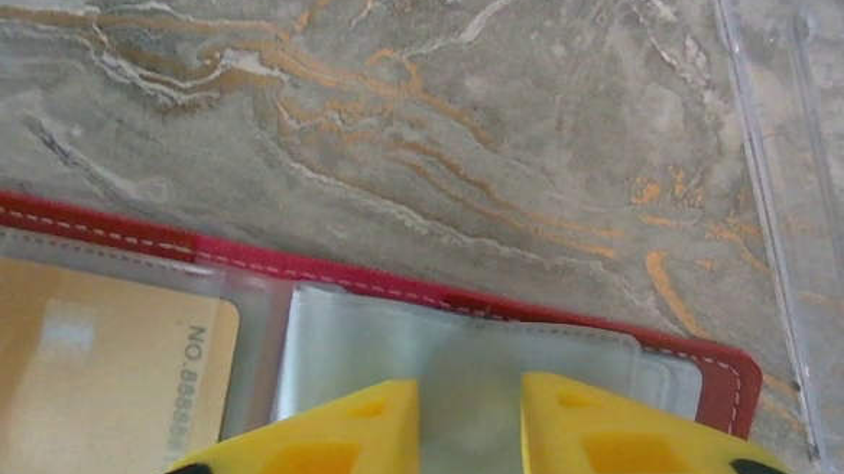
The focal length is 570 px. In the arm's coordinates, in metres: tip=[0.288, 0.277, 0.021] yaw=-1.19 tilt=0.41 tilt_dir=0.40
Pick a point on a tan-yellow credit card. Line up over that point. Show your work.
Tan-yellow credit card: at (117, 366)
Going straight down, the gripper lands at: (470, 395)
Gap right in the picture ≈ -0.058 m
Gap up in the picture ≈ 0.007 m
Picture right, in the arm's axes = (cos(yaw), sin(yaw)) = (cos(-1.19), sin(-1.19)) = (0.372, -0.928)
Picture up, in the arm's axes = (-sin(yaw), cos(yaw)) = (0.928, 0.372)
Move = gap right × picture right + gap up × picture up = -0.058 × (0.372, -0.928) + 0.007 × (0.928, 0.372) = (-0.015, 0.056) m
Goal = tip + move = (0.288, 0.277) + (-0.015, 0.056) = (0.273, 0.333) m
Length of the move = √((-0.015)² + 0.056²) = 0.058 m
Lined up before the move (within 0.02 m)? 0.058 ≥ 0.02, so no
